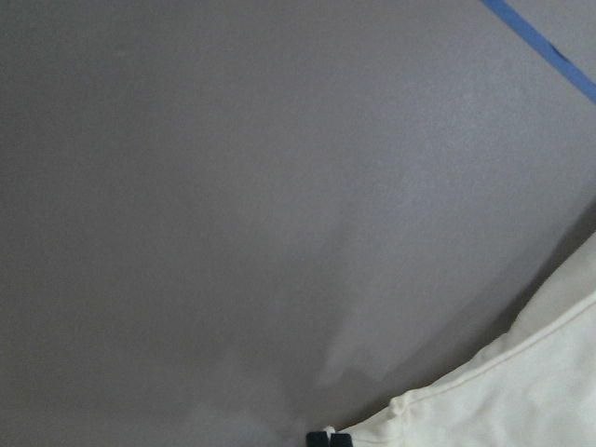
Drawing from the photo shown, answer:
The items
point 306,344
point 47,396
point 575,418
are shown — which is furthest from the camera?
point 575,418

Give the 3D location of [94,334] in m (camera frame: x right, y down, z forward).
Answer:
(-0.073, 0.039, 0.155)

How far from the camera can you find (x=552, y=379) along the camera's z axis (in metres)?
0.201

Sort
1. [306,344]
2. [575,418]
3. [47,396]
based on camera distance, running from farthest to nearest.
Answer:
1. [575,418]
2. [306,344]
3. [47,396]

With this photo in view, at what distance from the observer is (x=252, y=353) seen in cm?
16.9

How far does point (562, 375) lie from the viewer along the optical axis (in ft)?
0.665

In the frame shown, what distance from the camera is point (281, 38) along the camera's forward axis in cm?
18.5

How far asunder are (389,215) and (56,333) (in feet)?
0.453

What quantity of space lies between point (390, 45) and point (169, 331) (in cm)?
15.7

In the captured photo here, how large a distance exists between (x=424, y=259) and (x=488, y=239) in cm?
3.6

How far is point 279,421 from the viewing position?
0.170 m

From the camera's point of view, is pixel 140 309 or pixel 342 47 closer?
pixel 140 309

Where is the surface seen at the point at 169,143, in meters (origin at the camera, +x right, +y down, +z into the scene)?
(-0.050, -0.032, 0.168)

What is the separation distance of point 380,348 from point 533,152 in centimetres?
12.6

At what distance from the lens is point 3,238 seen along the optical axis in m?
0.150

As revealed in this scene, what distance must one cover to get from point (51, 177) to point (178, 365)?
8.3 cm

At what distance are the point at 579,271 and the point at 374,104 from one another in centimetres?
12.9

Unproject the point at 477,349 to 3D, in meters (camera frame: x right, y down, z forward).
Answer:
(0.082, 0.057, 0.198)

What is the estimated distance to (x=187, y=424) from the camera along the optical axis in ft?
0.527

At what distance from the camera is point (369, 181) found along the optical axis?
0.625 ft

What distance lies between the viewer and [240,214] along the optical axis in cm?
17.3

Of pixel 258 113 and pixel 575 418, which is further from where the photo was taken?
pixel 575 418
